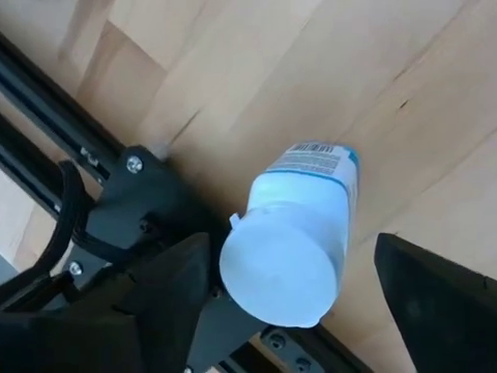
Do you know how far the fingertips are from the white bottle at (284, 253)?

roughly 0.8 centimetres

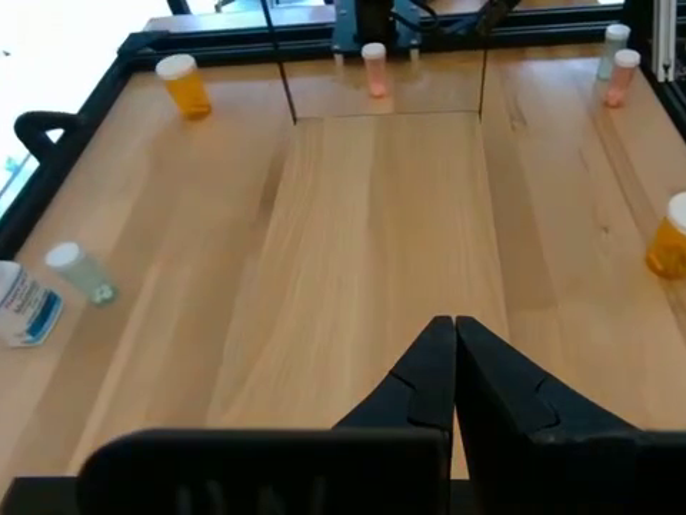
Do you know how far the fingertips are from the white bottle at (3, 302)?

roughly 41.6 centimetres

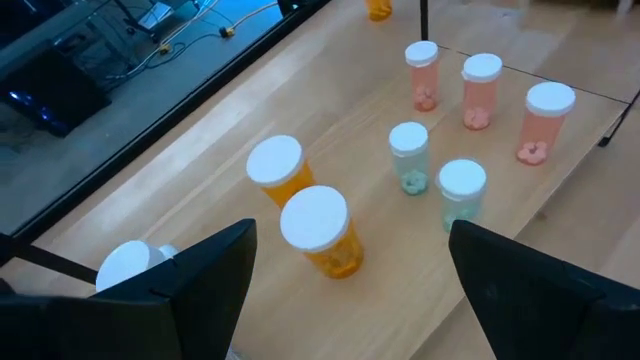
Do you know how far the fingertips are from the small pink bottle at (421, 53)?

roughly 21.6 centimetres

